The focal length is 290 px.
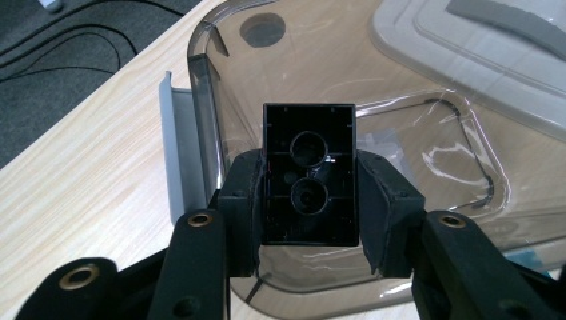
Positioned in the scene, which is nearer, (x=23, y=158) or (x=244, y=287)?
(x=244, y=287)

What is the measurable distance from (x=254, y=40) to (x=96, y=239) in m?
0.24

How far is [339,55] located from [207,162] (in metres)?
0.22

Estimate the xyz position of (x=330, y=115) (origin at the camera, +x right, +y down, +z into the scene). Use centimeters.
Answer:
(1.7, -1.5, 10.1)

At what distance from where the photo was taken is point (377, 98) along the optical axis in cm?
27.6

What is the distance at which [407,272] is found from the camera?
7.7cm

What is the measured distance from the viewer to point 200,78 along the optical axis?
0.15 meters

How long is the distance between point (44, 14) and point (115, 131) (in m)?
1.40

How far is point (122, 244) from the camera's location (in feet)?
0.81

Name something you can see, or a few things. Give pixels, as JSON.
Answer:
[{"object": "black two-stud brick", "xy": [307, 175]}, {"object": "clear smoky plastic bin", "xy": [406, 127]}]

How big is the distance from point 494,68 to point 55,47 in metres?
1.48

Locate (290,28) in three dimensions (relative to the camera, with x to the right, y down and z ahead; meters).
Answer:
(0.010, -0.142, 0.312)

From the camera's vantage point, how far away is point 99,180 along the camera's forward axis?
26.9 centimetres

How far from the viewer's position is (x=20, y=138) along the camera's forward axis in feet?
3.39

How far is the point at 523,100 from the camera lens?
258mm

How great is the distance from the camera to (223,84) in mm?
174

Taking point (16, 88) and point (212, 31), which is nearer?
point (212, 31)

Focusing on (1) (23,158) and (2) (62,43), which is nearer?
(1) (23,158)
